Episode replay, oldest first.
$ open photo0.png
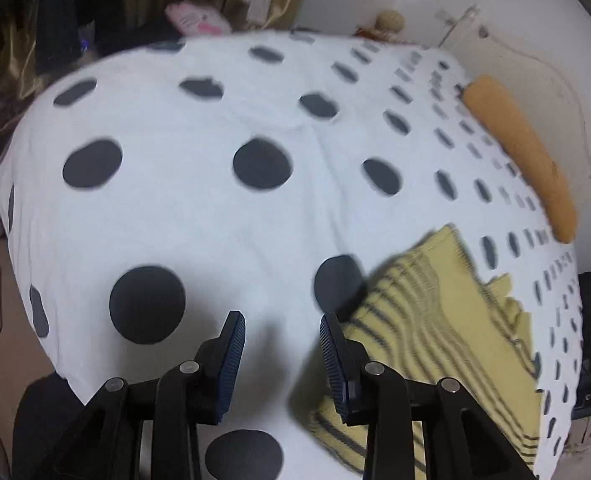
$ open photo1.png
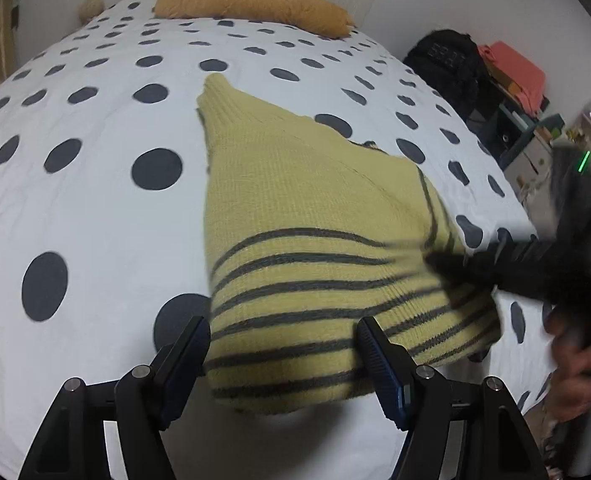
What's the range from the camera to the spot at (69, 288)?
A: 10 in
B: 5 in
B
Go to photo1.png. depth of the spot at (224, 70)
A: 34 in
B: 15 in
B
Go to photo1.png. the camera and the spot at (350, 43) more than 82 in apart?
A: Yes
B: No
B
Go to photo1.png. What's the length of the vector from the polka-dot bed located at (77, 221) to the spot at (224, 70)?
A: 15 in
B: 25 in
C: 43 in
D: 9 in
A
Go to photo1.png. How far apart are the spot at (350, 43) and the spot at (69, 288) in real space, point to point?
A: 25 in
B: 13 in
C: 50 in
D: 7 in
C
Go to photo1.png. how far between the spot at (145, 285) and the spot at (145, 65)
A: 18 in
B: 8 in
A
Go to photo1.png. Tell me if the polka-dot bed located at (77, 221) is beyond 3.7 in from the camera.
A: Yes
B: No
A
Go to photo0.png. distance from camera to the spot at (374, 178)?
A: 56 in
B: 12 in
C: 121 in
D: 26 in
B
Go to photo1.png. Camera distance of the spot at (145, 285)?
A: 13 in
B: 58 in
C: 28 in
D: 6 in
D
